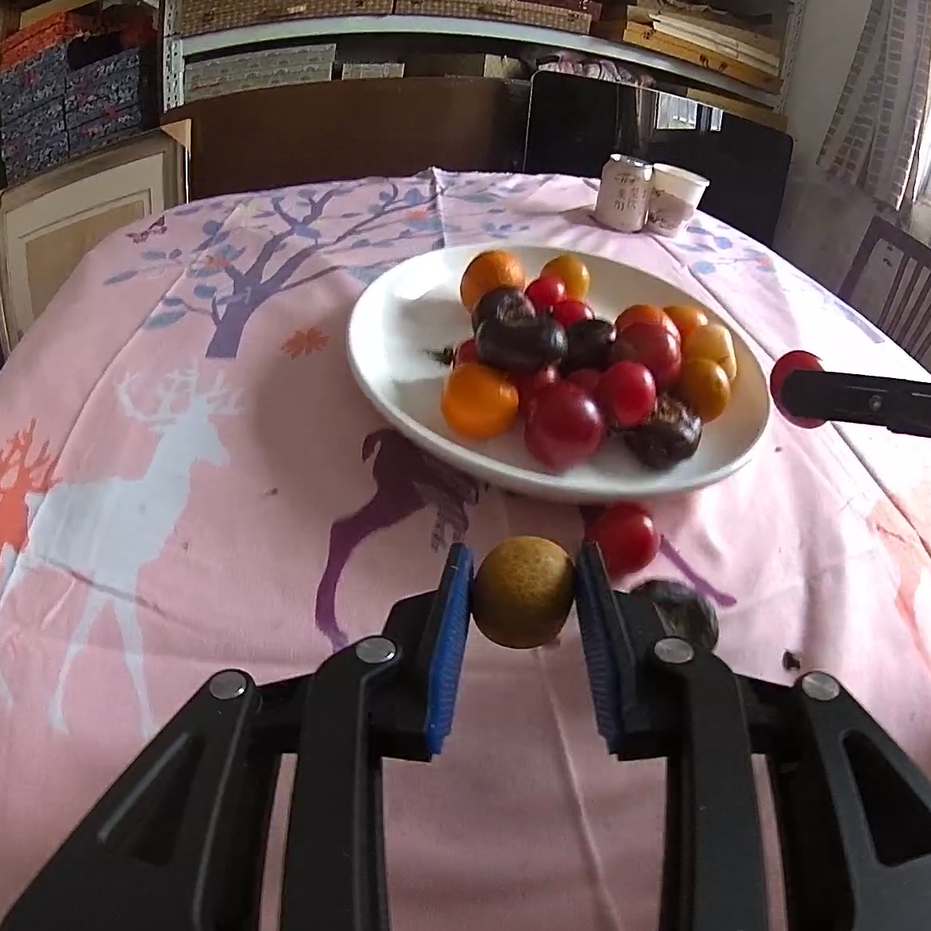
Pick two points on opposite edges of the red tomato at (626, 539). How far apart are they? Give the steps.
Real size ≈ 3.0 cm
Edges: (608, 507), (642, 568)
Size in the image = √((642 - 608)² + (568 - 507)²) = 70 px
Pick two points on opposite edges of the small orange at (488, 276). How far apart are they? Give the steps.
Real size ≈ 4.3 cm
Edges: (460, 289), (519, 263)
Size in the image = √((519 - 460)² + (289 - 263)²) = 64 px
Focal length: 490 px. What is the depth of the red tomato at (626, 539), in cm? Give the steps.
Depth = focal length · real size / size in the image = 490 · 3.0 / 70 = 21.0 cm
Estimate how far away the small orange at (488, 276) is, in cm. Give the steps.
Depth = focal length · real size / size in the image = 490 · 4.3 / 64 = 32.9 cm
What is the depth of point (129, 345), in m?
0.269
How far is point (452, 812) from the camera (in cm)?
12.4
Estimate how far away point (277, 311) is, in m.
0.324
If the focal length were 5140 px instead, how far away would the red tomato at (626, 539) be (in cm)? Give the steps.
Depth = focal length · real size / size in the image = 5140 · 3.0 / 70 = 220.3 cm
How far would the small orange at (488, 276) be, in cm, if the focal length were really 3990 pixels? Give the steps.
Depth = focal length · real size / size in the image = 3990 · 4.3 / 64 = 268.1 cm
